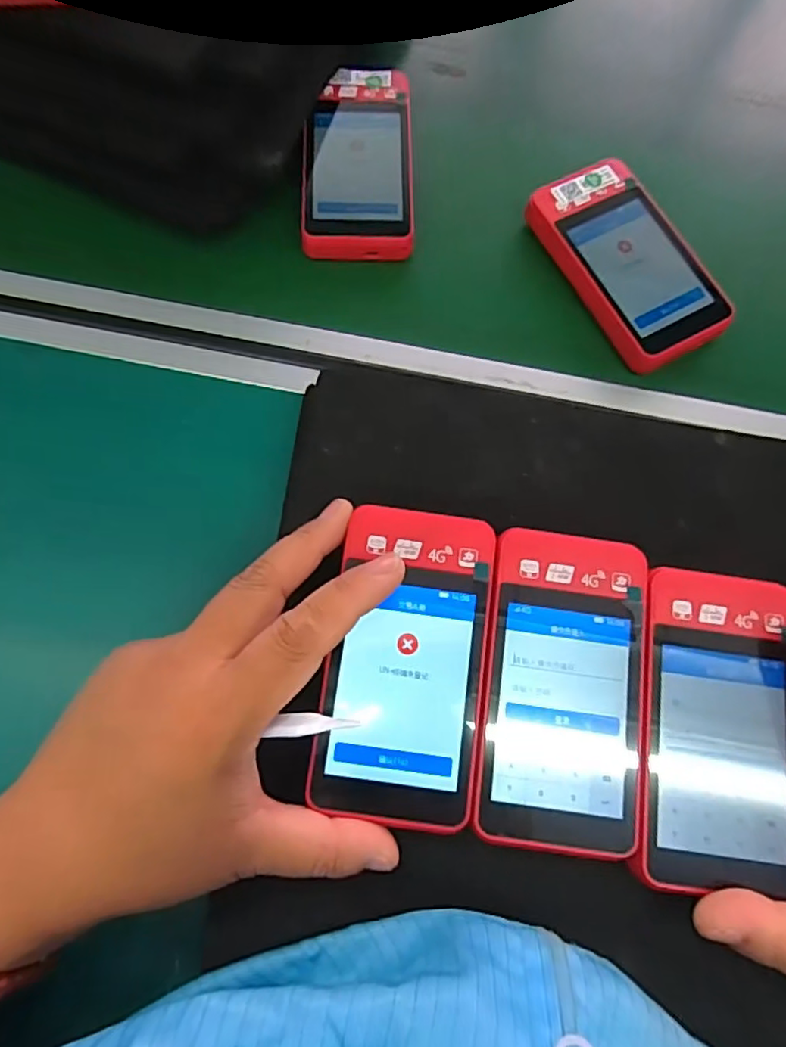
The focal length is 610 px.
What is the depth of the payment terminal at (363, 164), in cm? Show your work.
Edges: (357, 68), (357, 262)
Real span ~ 11.1 cm
Apparent span = 262 - 68 = 194 px
Distance from the camera = focal length * real span / apparent span = 610 * 11.1 / 194 = 34.9 cm
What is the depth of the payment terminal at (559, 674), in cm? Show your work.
Edges: (578, 536), (548, 852)
Real span ~ 12.4 cm
Apparent span = sqrt((578 - 548)**2 + (852 - 536)**2) = 317 px
Distance from the camera = focal length * real span / apparent span = 610 * 12.4 / 317 = 23.9 cm
